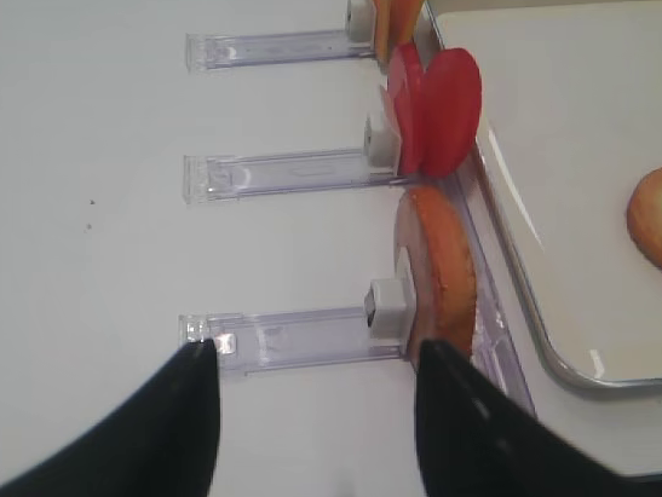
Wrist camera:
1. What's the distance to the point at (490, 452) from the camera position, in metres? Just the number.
0.079
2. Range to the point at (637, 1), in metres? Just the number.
0.507
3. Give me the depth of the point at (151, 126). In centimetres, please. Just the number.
45.4
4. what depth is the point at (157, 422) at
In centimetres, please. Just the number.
8.5
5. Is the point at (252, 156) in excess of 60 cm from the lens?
nope
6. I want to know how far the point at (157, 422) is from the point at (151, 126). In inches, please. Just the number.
15.9
